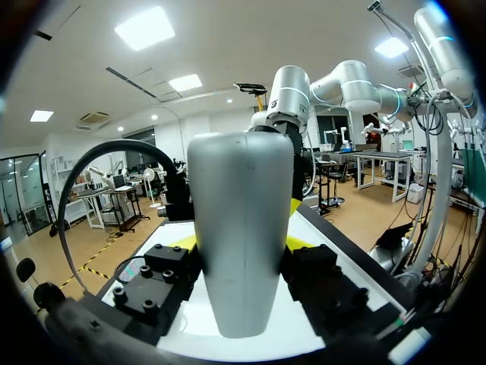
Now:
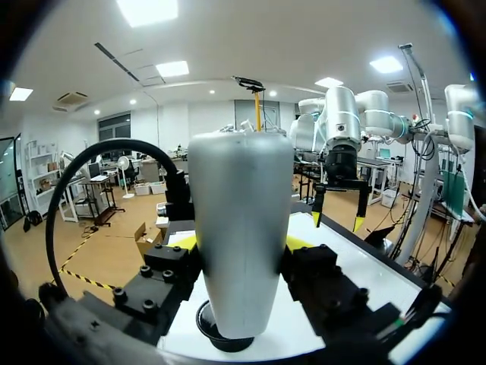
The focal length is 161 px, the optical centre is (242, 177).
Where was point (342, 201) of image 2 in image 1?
[365, 200]
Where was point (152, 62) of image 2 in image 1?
[164, 79]
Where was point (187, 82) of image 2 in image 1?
[203, 94]
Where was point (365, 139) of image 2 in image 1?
[384, 131]
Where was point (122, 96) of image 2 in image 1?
[142, 112]
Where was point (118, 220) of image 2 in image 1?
[142, 226]
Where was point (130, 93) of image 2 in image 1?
[150, 109]
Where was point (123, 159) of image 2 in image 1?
[148, 171]
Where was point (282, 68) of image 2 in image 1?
hidden
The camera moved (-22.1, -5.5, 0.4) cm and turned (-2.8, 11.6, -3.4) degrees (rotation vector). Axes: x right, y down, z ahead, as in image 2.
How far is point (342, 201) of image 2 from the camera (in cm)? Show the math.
Match in image 1: (365, 200)
Lens distortion: too large to triangulate
Depth ≈ 256.4 cm
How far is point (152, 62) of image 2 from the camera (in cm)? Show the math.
Match in image 1: (164, 79)
Lens distortion: too large to triangulate
Depth ≈ 193.9 cm
